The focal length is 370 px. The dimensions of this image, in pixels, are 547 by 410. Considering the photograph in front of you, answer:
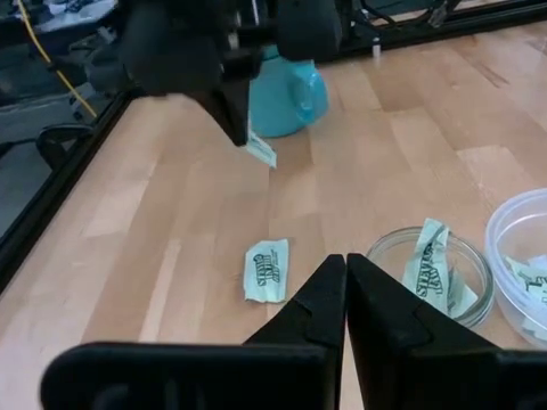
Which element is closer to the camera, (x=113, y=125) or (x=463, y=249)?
(x=463, y=249)

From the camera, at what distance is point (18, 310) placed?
31.5 centimetres

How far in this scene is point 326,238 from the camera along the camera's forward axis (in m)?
0.303

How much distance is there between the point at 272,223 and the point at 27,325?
21.0cm

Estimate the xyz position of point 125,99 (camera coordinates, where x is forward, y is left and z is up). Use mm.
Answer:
(616, 238, 171)

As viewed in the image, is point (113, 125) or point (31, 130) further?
point (31, 130)

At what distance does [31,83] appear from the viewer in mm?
2797

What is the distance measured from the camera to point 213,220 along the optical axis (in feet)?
1.155

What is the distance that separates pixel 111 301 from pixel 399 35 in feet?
1.790

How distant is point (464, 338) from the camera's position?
5.8 cm

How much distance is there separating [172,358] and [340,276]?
58 mm

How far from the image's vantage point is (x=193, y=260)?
0.318 meters

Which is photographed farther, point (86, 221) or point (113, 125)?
point (113, 125)

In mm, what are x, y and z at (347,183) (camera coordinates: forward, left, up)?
(352, -71, 20)

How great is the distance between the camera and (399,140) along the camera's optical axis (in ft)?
1.274

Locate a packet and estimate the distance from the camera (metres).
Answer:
(262, 148), 0.345 metres

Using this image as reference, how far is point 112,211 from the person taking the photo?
1.307 ft

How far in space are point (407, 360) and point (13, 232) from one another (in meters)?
0.426
